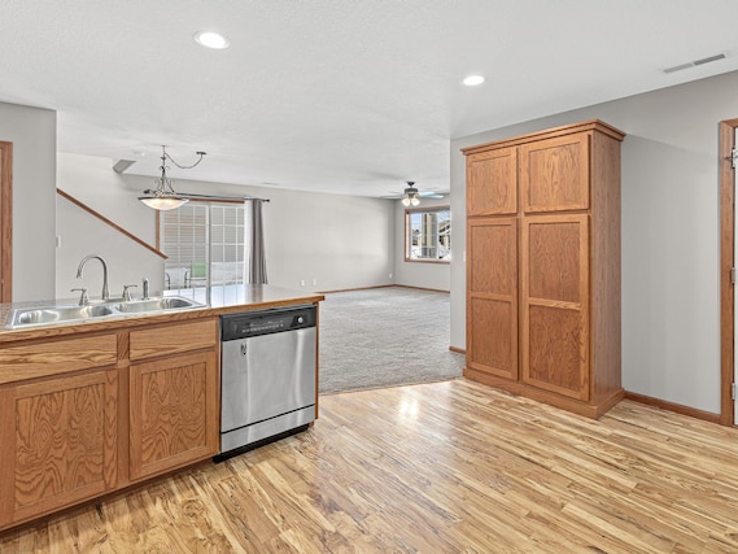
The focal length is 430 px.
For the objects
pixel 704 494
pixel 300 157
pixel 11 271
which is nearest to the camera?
pixel 704 494

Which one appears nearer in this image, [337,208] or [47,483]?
[47,483]

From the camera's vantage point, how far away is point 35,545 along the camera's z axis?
1709mm

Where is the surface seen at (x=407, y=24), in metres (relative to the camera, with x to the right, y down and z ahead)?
(0.20, -1.32, 2.26)

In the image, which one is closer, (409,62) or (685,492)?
(685,492)

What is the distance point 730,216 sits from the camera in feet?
9.73

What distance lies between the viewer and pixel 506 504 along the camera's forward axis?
81.6 inches

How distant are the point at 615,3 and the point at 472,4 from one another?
2.23ft

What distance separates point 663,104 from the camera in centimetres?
325

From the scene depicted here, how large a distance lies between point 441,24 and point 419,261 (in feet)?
29.6

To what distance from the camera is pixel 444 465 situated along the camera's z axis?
244 cm

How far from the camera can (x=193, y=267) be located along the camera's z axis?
8071 mm

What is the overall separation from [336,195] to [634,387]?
26.6 ft

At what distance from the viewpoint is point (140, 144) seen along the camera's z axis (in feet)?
16.5

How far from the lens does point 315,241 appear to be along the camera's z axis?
33.1 ft

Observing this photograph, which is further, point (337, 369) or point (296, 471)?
point (337, 369)

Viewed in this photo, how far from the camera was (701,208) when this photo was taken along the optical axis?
10.2 feet

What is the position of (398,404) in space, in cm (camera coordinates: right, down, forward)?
(23, 99, 337)

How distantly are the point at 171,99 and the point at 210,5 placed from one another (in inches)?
62.2

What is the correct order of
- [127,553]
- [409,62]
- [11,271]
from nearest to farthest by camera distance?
[127,553], [409,62], [11,271]

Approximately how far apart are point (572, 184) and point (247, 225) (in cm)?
681

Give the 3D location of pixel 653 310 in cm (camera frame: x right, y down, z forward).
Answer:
(216, 26, 336)

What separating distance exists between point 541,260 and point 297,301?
6.48ft
